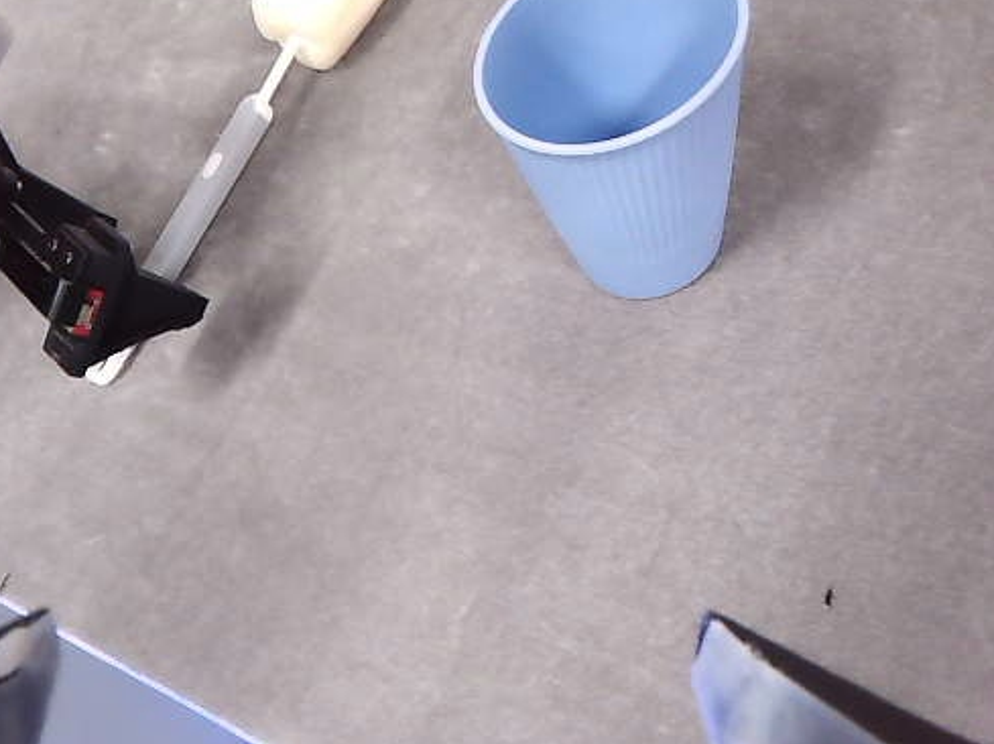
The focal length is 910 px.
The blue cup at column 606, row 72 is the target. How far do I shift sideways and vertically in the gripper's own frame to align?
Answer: 8.0 cm to the right / 8.2 cm up.
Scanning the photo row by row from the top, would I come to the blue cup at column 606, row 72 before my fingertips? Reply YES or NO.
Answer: YES.
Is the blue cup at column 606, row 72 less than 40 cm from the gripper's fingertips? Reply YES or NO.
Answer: YES.
